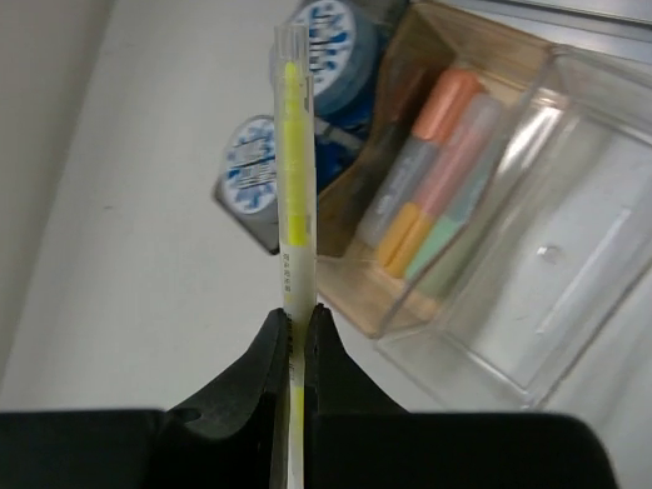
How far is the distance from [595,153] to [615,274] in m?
0.063

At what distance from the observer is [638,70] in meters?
0.250

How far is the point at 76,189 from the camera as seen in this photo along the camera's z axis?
57.5 centimetres

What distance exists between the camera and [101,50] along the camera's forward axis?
571 mm

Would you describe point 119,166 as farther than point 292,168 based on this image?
Yes

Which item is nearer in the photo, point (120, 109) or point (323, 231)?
point (323, 231)

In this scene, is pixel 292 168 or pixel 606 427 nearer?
pixel 292 168

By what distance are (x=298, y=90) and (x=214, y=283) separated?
1.059 feet

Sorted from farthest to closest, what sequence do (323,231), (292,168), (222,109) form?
(222,109) > (323,231) > (292,168)

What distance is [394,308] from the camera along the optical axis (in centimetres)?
25.4

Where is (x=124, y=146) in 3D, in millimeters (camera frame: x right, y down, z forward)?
(-214, -103, 523)

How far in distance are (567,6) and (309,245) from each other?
259 millimetres

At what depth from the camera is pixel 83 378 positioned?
0.528 metres

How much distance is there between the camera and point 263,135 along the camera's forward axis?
0.957ft

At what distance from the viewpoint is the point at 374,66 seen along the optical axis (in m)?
0.265

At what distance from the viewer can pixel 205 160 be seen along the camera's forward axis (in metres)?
0.441

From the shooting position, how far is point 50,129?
1.966ft

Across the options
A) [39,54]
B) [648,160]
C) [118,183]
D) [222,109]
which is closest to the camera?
[648,160]

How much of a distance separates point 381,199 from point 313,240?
0.613ft

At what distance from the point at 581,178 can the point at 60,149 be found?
0.595 metres

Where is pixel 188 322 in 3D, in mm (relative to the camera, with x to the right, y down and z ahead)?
(-121, 68, 433)

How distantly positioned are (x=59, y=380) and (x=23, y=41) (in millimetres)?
381

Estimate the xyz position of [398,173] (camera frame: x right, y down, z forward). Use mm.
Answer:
(44, -43, 300)
